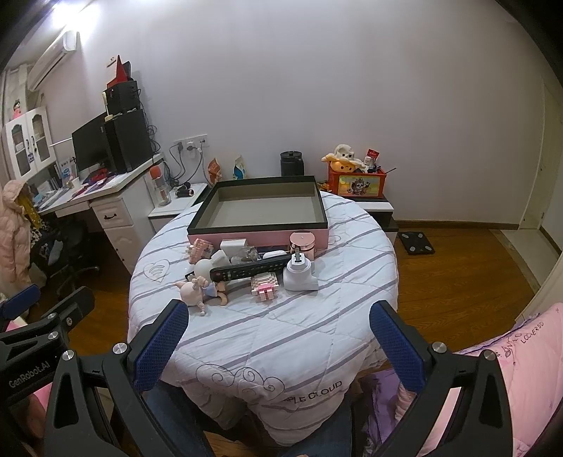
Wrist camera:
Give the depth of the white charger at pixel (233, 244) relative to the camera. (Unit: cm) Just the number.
40
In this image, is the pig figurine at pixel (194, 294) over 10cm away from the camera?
yes
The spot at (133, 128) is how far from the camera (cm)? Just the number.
99
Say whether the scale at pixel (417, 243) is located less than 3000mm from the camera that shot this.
yes
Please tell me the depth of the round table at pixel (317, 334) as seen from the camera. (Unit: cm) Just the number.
28
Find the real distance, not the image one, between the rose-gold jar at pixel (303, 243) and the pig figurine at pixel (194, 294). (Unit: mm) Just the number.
199
